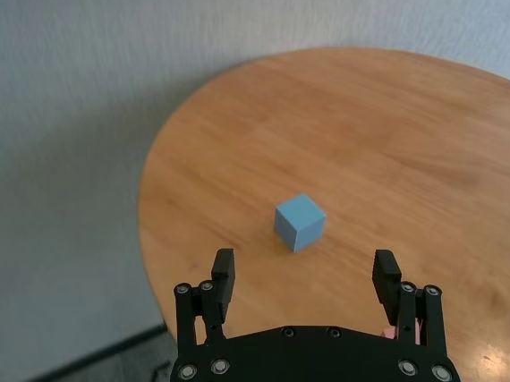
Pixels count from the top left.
[INFO] the blue block @ (299,223) depth estimate: 27.9 centimeters
[INFO] the blue block @ (299,223) span across: 4.3 centimeters
